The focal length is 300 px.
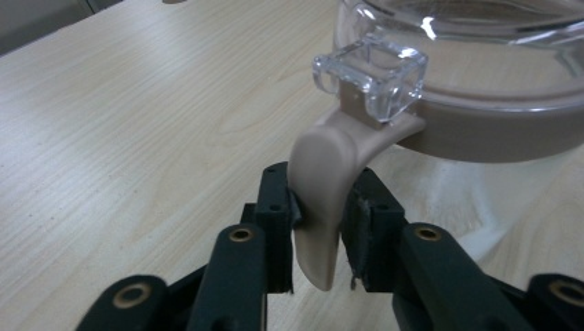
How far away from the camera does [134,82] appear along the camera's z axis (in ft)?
0.88

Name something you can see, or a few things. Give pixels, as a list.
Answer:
- clear hinge block (372,68)

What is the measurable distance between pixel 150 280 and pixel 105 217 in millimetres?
138

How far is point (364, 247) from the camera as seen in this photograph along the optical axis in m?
0.08

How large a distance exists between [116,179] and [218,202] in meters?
0.07

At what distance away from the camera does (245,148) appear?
19.8cm

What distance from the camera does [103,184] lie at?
19.0 cm

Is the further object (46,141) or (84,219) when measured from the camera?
(46,141)

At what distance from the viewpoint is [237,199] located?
0.17m

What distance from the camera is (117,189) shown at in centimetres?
18.6

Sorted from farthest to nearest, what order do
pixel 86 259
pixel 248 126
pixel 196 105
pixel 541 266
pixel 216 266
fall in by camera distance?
pixel 196 105 → pixel 248 126 → pixel 86 259 → pixel 541 266 → pixel 216 266

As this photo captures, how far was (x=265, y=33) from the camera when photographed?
0.30m

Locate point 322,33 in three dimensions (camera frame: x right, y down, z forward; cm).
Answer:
(3.0, -12.9, 29.1)

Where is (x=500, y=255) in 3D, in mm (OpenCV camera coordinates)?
(95, 41, 136)

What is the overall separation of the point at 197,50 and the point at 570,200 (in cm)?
30.6

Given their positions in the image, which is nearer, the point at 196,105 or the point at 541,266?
the point at 541,266

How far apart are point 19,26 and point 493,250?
120.3 cm

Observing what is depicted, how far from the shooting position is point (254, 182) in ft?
0.58
